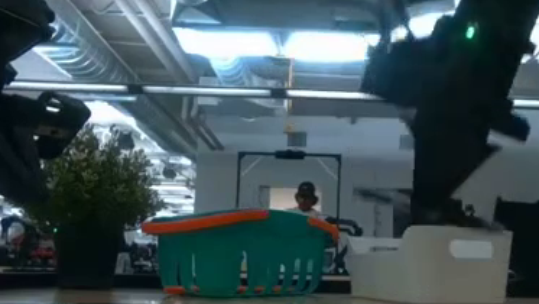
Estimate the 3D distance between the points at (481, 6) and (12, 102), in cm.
31.4
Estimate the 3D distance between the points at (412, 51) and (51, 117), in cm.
28.9
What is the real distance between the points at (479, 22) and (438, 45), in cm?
3.2
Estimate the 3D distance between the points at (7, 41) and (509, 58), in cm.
33.1
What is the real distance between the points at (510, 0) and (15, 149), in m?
0.33
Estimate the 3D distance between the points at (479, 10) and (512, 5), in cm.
2.1
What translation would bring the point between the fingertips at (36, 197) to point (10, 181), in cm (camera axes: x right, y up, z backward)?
-1.1, 0.9, 0.7
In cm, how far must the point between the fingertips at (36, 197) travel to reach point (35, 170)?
1.9
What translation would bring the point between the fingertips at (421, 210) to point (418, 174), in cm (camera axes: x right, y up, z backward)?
-0.5, 2.7, 1.6
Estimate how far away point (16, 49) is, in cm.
31.6
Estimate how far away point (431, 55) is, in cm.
33.7
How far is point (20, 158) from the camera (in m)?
0.30
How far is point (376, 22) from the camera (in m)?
0.35
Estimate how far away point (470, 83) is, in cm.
32.4
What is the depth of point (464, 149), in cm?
32.7
